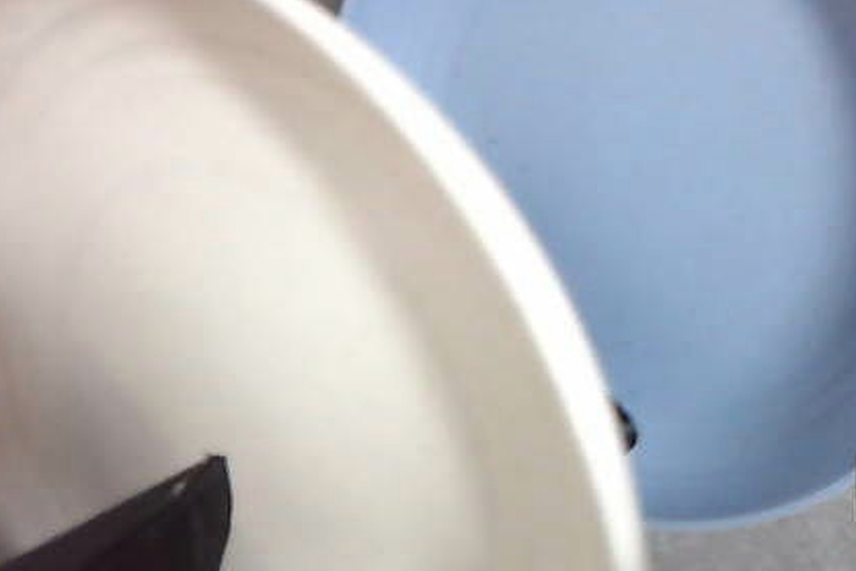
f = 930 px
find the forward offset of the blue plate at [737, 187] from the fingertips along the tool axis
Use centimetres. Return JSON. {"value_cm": 13.9}
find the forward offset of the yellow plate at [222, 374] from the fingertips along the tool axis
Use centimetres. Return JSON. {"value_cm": 5.5}
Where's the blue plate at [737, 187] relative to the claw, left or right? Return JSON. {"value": "right"}
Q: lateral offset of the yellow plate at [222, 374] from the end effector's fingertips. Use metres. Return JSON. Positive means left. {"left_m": 0.065}
